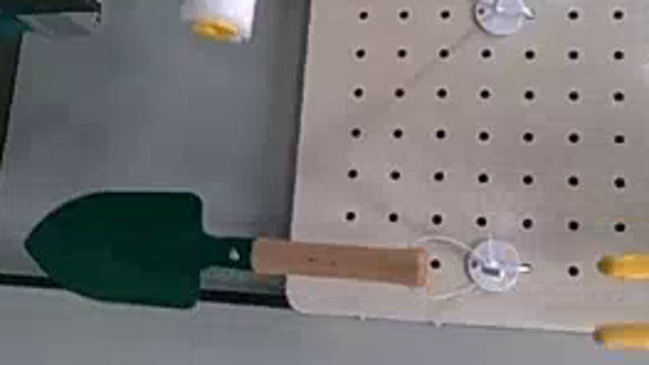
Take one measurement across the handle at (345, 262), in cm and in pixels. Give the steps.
Physical size ≈ 8.7 cm
Edges: (252, 257), (425, 267)
Size in the image = √((425 − 252)² + (267 − 257)²) = 173 px
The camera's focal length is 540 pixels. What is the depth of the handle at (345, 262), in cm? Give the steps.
Depth = focal length × physical size ÷ size in the image = 540 × 8.7 ÷ 173 = 27.2 cm
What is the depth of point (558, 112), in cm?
35.4
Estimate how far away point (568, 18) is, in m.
0.363
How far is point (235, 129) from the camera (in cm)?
41.2
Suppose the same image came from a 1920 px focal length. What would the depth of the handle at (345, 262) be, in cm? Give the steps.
Depth = focal length × physical size ÷ size in the image = 1920 × 8.7 ÷ 173 = 96.6 cm
